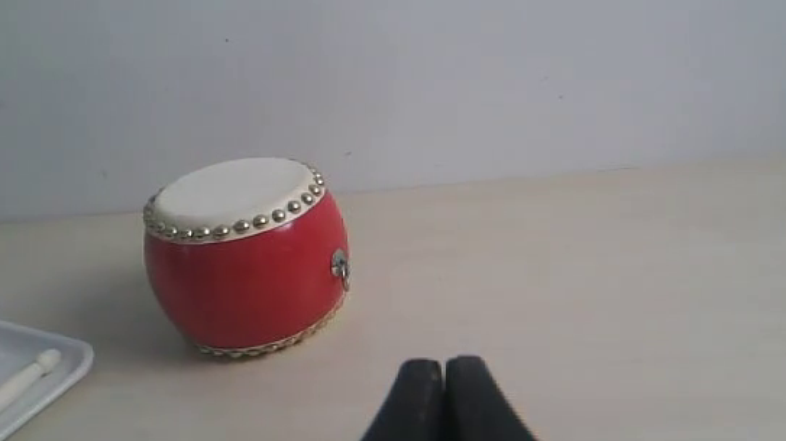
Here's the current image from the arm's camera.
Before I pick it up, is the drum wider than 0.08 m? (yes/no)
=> Yes.
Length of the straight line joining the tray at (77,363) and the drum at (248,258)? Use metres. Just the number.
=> 0.159
